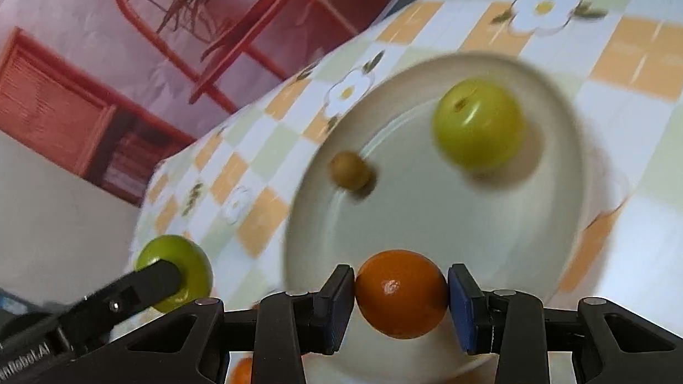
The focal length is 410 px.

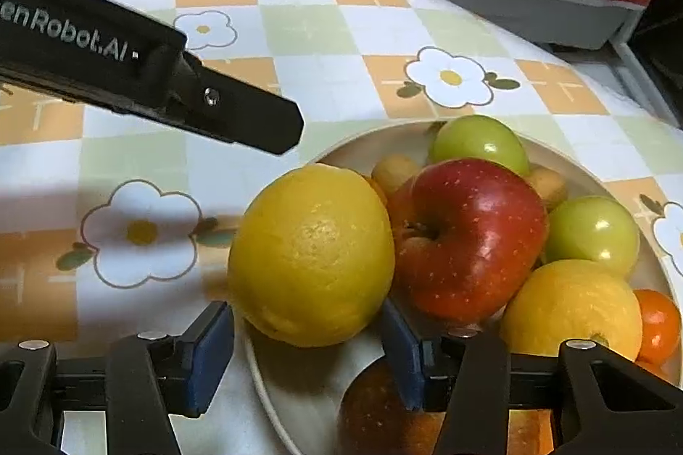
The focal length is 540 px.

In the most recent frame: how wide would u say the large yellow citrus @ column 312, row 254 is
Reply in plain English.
Approximately 5.2 centimetres.
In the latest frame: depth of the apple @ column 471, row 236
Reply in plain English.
Approximately 17.5 centimetres.
